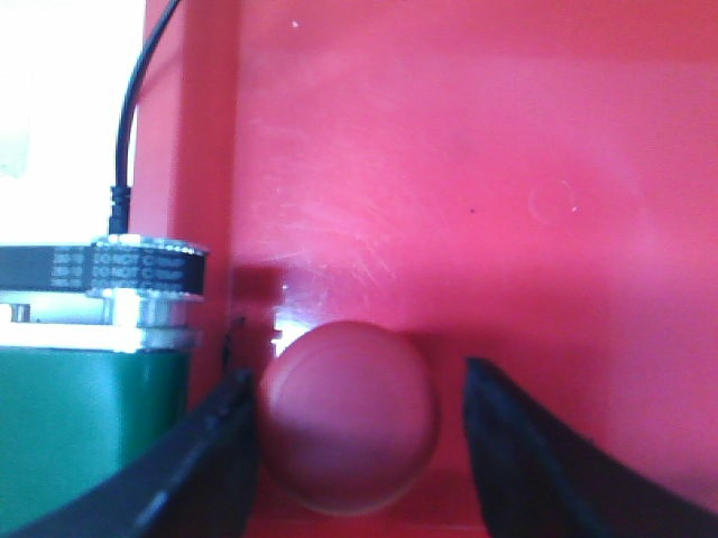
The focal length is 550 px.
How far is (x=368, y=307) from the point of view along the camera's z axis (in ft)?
0.641

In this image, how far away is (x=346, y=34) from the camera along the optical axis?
8.26 inches

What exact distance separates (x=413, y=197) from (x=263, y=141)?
2.33 inches

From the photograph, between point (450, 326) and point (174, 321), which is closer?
point (174, 321)

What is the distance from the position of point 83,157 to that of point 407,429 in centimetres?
16.9

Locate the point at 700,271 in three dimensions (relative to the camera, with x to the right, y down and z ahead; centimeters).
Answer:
(12.0, 0.5, 19.5)

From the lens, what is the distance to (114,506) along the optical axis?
0.223 feet

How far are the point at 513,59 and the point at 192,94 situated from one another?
0.383ft

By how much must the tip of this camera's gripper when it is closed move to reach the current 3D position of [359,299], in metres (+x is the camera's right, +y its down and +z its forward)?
(-0.002, -0.016, 0.079)

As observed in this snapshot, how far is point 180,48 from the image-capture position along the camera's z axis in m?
0.179

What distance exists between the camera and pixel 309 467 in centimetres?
9.9

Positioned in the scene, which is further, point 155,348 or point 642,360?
point 642,360

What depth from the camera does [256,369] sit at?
0.631ft

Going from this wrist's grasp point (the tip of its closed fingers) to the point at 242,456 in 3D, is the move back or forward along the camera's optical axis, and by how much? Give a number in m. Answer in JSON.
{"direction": "back", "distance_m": 0.018}

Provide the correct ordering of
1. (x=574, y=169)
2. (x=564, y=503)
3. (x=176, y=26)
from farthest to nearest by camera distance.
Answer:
(x=574, y=169), (x=176, y=26), (x=564, y=503)

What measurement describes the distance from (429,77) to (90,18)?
5.23 inches

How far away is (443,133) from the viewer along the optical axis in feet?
0.669

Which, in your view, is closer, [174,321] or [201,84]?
[174,321]

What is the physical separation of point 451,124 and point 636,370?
107 mm

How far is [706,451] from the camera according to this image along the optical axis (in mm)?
185

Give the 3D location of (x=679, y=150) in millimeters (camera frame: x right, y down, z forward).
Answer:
(117, -38, 201)

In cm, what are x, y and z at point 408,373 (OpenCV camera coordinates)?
(1.0, 2.2, 10.5)

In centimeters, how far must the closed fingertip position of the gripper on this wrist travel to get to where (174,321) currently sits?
5.0

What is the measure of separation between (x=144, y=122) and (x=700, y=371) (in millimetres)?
202

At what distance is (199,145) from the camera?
0.185 metres

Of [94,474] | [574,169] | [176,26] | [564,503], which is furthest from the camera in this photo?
[574,169]

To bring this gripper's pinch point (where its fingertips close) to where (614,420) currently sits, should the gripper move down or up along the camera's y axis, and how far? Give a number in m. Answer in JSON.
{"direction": "down", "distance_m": 0.024}
